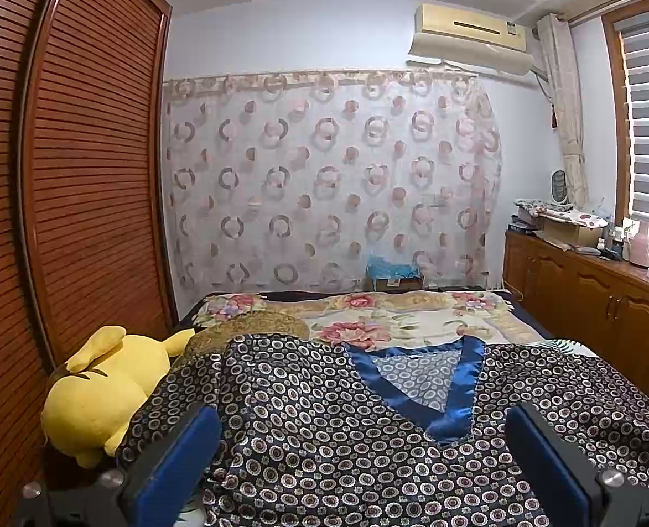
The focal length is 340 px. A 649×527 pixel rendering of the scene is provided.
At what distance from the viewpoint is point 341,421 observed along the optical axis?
0.376 m

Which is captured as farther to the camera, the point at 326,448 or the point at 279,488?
the point at 326,448

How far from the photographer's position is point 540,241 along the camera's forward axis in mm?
1842

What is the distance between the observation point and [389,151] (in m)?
2.152

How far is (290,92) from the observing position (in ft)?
6.717

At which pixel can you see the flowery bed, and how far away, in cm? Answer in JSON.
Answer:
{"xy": [421, 322], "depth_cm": 133.6}

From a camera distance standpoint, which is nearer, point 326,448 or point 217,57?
point 326,448

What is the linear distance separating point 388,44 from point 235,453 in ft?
8.058

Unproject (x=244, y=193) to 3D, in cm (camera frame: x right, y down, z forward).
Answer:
(-53.3, -46.6, 218.2)

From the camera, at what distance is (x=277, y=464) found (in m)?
0.286

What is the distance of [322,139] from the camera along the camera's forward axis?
6.982 ft

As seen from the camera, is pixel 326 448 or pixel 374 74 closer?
pixel 326 448

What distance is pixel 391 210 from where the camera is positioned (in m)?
2.236

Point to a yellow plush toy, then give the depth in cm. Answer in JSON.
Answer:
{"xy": [102, 394], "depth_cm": 53.8}

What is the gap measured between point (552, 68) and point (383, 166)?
1488 millimetres

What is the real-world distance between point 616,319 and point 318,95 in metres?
2.162

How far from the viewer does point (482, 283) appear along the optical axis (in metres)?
2.293

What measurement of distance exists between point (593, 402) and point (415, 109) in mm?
2168

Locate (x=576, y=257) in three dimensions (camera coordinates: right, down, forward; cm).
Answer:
(136.1, -7.8, 148.8)
